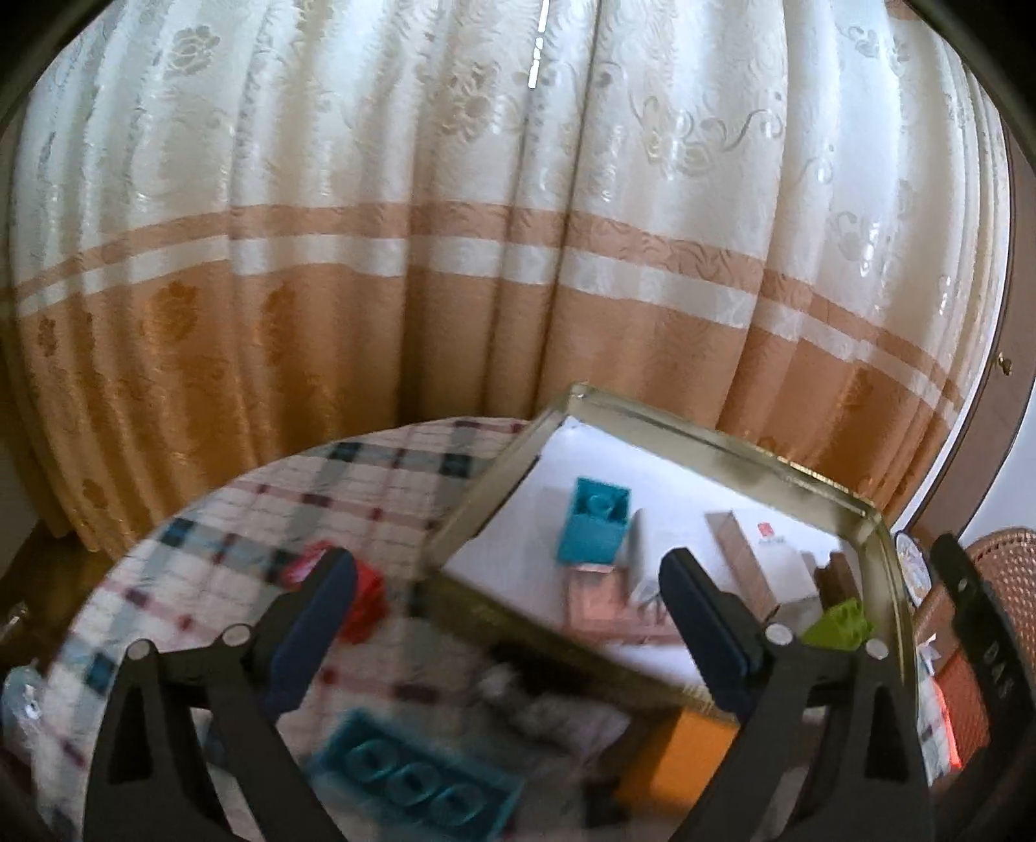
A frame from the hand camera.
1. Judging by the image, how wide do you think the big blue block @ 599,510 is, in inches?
1.2 in
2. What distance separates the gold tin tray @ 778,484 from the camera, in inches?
10.0 in
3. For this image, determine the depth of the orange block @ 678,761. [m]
0.101 m
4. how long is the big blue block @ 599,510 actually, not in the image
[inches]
1.8 in
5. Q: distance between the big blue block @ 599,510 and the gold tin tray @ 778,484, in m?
0.168 m
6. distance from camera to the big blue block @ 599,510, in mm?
208 mm
